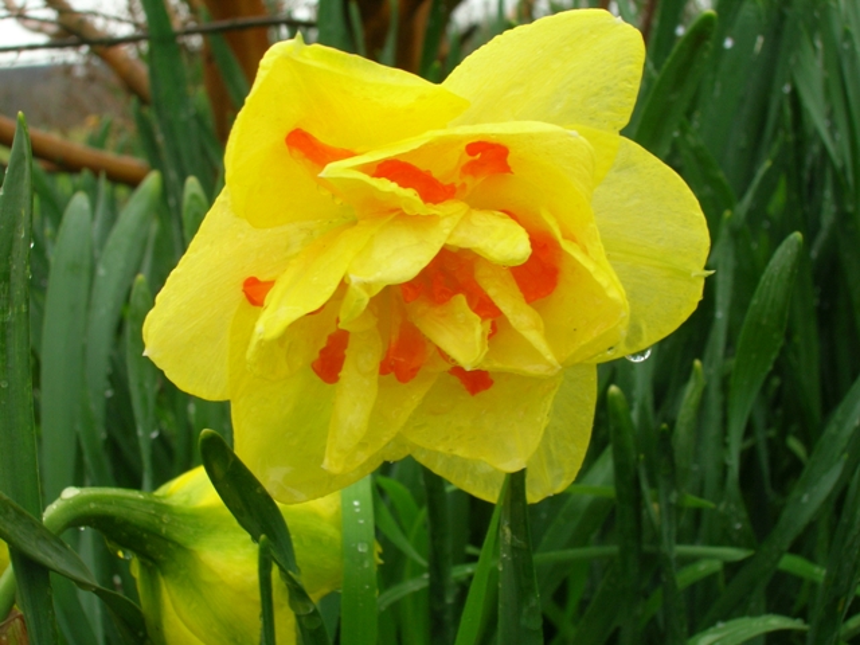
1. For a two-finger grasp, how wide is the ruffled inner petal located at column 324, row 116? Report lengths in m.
~0.032m
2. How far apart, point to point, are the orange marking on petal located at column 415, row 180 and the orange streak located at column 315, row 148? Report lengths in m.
~0.016m
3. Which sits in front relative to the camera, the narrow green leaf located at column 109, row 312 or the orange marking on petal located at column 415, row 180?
The orange marking on petal
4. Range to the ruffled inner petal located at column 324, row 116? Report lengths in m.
~0.193m
